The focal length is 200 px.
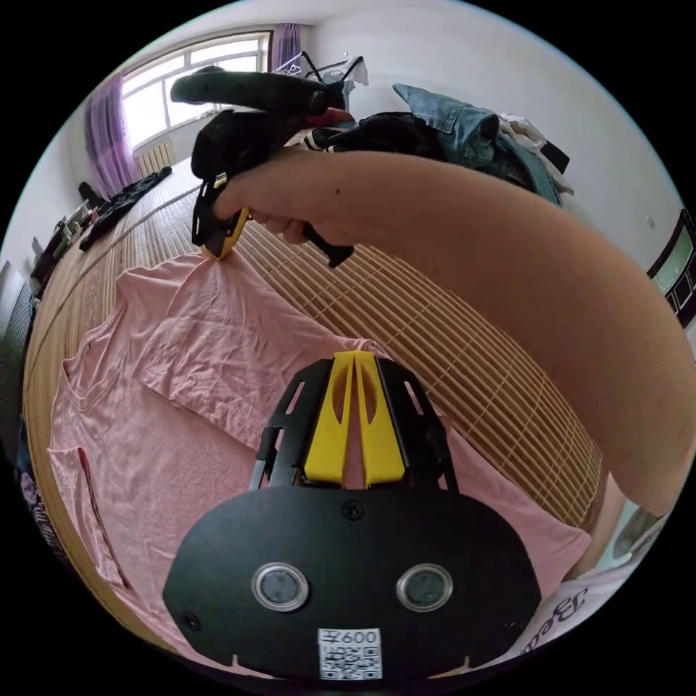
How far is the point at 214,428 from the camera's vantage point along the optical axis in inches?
6.32

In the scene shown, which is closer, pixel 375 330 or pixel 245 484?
pixel 245 484

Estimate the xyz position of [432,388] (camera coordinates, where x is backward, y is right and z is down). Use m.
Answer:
(-0.204, 0.086, 0.035)

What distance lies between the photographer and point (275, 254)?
0.273 metres

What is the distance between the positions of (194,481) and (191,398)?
84 mm

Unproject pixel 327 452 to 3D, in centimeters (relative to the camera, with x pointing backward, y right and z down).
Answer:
(-7.0, -0.9, 3.5)

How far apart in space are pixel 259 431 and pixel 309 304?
153 mm

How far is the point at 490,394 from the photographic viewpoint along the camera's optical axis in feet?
0.670

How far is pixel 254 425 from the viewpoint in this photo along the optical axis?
16.7 centimetres

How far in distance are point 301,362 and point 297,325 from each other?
4.3cm

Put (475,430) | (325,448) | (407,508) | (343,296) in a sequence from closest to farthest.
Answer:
(407,508), (325,448), (475,430), (343,296)

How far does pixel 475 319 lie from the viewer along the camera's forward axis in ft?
0.813

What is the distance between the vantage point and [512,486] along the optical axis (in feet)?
0.515

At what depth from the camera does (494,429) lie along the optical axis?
0.188 m

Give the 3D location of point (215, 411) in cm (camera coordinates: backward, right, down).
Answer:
(-16.7, -13.0, 5.3)

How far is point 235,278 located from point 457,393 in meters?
0.301

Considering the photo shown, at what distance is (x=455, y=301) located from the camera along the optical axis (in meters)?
0.261

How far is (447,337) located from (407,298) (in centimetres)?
7.4

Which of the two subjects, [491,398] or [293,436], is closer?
[293,436]

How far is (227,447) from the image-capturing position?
0.512ft

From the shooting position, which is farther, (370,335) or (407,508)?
(370,335)

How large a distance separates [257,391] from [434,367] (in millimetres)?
186

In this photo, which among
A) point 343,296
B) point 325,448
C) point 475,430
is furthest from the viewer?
point 343,296
